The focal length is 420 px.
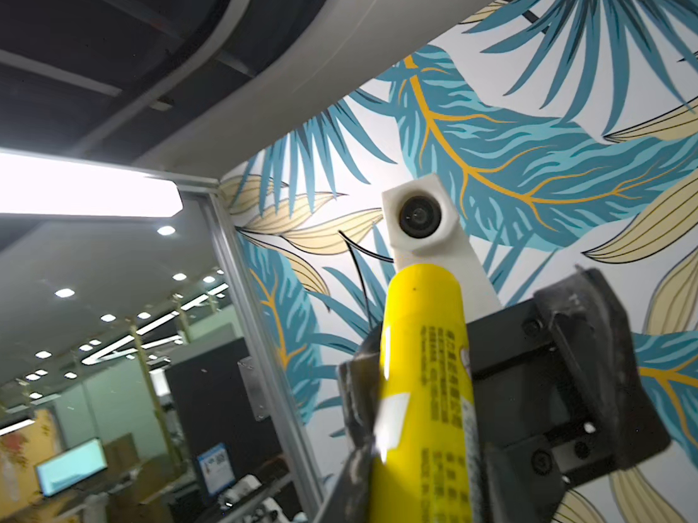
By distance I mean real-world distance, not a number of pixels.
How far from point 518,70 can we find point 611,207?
22.1 cm

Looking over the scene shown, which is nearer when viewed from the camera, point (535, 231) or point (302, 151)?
point (535, 231)

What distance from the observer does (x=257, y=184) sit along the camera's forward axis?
0.77 m

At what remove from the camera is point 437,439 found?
3.36 inches

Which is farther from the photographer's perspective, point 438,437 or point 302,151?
point 302,151

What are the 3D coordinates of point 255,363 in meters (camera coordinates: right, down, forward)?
(-0.148, 0.157, 0.766)

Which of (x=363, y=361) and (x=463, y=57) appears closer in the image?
(x=363, y=361)

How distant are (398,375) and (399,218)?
112 mm

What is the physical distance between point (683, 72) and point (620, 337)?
1.879ft

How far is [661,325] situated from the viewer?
51.0 centimetres

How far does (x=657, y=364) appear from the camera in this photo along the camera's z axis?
0.52m

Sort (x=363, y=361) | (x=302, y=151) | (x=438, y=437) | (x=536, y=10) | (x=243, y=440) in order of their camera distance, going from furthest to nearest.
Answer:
(x=243, y=440), (x=302, y=151), (x=536, y=10), (x=363, y=361), (x=438, y=437)

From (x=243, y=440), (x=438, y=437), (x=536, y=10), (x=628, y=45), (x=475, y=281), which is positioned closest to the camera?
(x=438, y=437)

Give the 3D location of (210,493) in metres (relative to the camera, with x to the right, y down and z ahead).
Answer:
(-0.226, 0.366, 0.810)

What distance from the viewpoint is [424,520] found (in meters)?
0.07

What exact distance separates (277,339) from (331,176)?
0.918 ft

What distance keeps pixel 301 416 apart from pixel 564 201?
1.761ft

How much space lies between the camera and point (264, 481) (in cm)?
91.1

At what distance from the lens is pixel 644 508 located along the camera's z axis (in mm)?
538

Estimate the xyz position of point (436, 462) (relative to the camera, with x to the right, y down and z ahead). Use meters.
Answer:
(0.017, 0.035, 0.081)

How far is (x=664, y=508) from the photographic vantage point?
1.731 ft

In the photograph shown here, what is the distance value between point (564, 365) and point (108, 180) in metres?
0.61

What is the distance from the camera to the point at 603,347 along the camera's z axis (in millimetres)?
111
